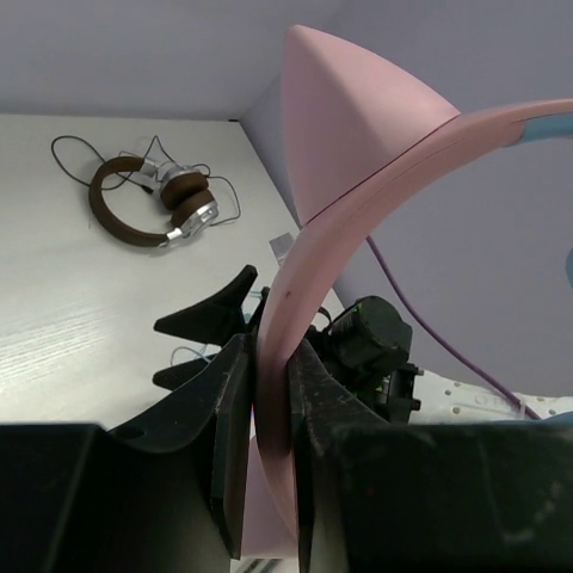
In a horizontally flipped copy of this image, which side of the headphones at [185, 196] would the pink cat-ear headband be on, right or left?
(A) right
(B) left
B

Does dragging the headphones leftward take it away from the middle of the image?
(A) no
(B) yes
B

